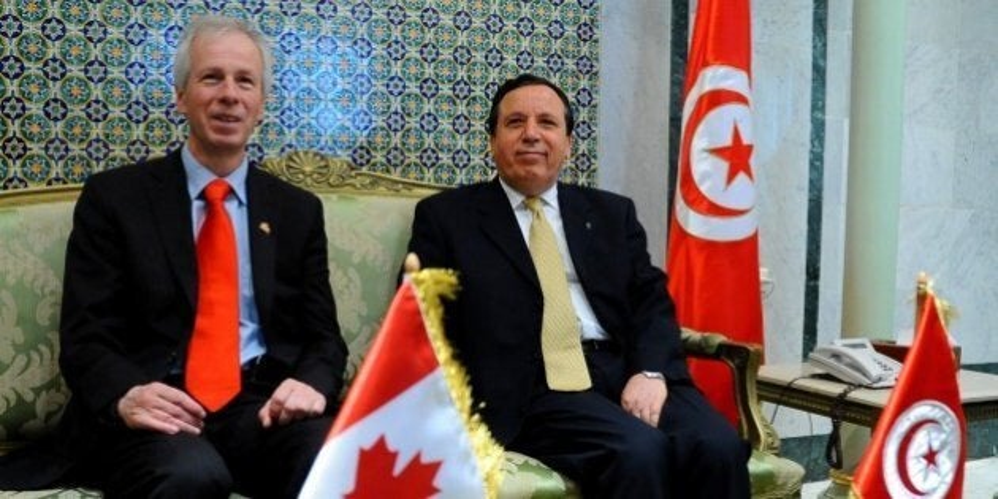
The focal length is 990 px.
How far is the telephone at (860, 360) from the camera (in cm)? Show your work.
Edge pixels: (818, 345), (894, 383)
Actual size across the line of sight ≈ 25.9 cm
Size in pixels = √((894 - 818)² + (383 - 345)²) = 85 px
Depth = focal length · actual size / size in pixels = 990 · 25.9 / 85 = 301.7 cm
